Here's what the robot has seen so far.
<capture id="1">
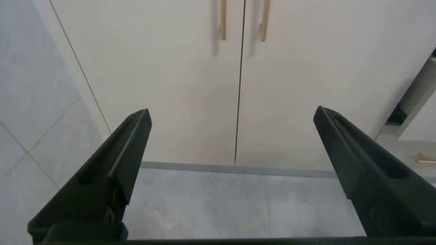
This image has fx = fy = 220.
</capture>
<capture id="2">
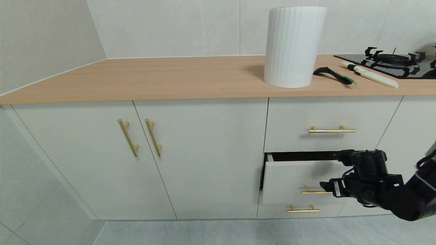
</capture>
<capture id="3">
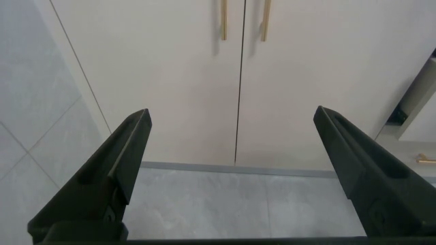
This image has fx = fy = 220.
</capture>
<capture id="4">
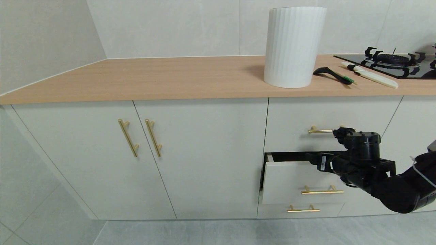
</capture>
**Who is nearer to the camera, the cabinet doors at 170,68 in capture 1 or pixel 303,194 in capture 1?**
The cabinet doors at 170,68 in capture 1 is closest.

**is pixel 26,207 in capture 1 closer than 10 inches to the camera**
no

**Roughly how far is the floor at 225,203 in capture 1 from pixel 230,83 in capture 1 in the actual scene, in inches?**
~17.2 inches

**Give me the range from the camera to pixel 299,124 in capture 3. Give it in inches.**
I'd estimate 23.2 inches.

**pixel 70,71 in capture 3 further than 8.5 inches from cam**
yes

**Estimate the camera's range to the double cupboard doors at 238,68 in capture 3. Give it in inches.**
I'd say 19.4 inches.

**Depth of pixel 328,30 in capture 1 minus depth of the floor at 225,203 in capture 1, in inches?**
-13.4 inches.

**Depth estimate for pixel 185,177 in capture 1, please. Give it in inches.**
Close to 32.9 inches.

